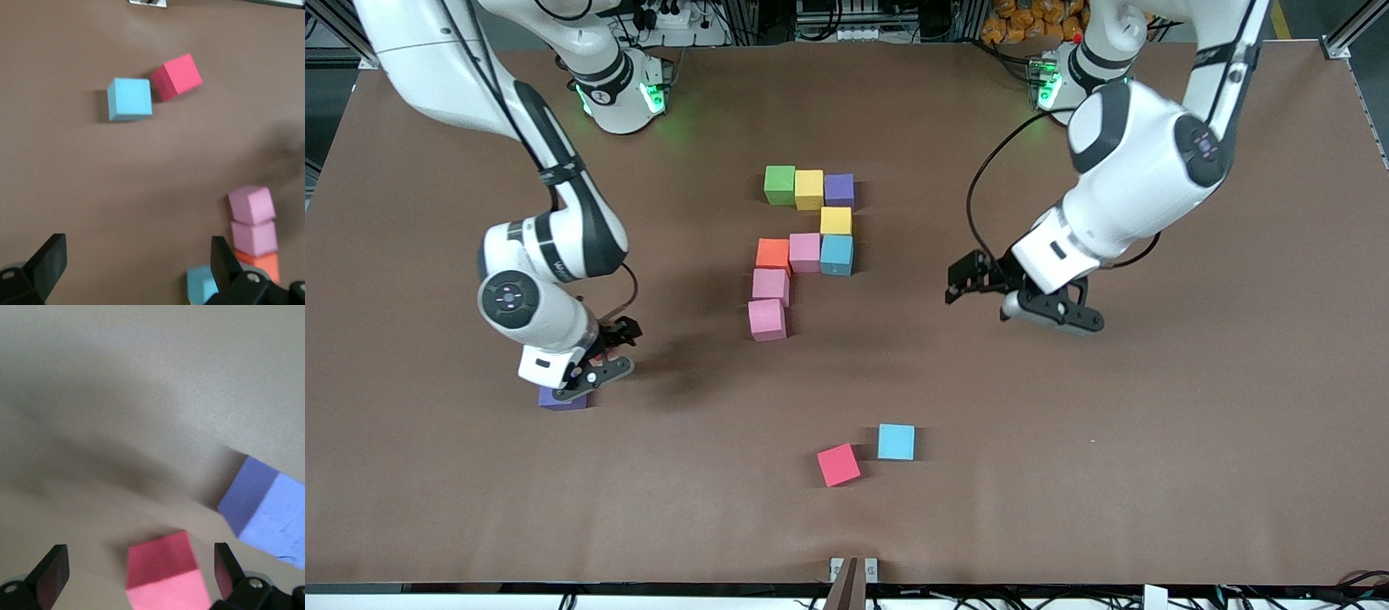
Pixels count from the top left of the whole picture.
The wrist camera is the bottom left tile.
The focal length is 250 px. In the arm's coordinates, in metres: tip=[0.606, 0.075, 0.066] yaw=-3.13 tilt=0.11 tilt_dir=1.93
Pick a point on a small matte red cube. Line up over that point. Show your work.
Small matte red cube: pixel (166, 574)
Where the gripper would land: (142, 503)
Offset right in the image ≈ 0.019 m
Offset up in the image ≈ -0.039 m
Image right, in the arm's axes = (cos(yaw), sin(yaw)) = (cos(-3.13), sin(-3.13)) = (-1.000, -0.012)
Image up, in the arm's axes = (-sin(yaw), cos(yaw)) = (0.012, -1.000)
Move = offset right * image right + offset up * image up = 0.019 * (-1.000, -0.012) + (-0.039) * (0.012, -1.000) = (-0.019, 0.039) m
Target = tip + move = (0.606, 0.075) + (-0.019, 0.039) = (0.587, 0.114) m
Distance to move = sqrt((-0.019)^2 + 0.039^2) = 0.043 m
Lined up already (within 0.02 m)? 0.043 >= 0.02, so no
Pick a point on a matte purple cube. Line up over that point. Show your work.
Matte purple cube: pixel (282, 517)
Where the gripper would land: (142, 503)
Offset right in the image ≈ 0.103 m
Offset up in the image ≈ 0.010 m, after correcting for the viewing angle (in raw pixels, the point is below the landing spot)
Image right, in the arm's axes = (cos(yaw), sin(yaw)) = (cos(-3.13), sin(-3.13)) = (-1.000, -0.012)
Image up, in the arm's axes = (-sin(yaw), cos(yaw)) = (0.012, -1.000)
Move = offset right * image right + offset up * image up = 0.103 * (-1.000, -0.012) + 0.010 * (0.012, -1.000) = (-0.103, -0.011) m
Target = tip + move = (0.606, 0.075) + (-0.103, -0.011) = (0.503, 0.064) m
Distance to move = sqrt((-0.103)^2 + (-0.011)^2) = 0.104 m
Lined up already (within 0.02 m)? 0.104 >= 0.02, so no
